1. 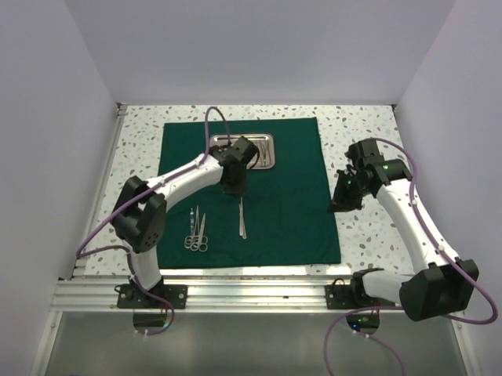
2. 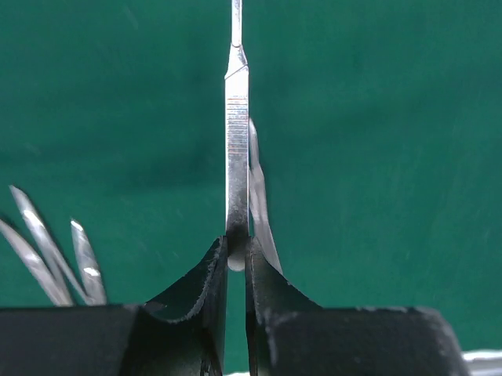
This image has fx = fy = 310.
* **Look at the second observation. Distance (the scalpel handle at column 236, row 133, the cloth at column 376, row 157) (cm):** 10.5
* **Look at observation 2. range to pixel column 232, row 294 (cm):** 9.0
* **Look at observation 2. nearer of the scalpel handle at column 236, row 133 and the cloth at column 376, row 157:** scalpel handle
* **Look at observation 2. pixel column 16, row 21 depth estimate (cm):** 14.9
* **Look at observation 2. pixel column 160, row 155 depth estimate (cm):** 18.5
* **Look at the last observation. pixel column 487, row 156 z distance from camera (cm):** 19.8
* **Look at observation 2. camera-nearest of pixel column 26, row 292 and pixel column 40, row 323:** pixel column 40, row 323
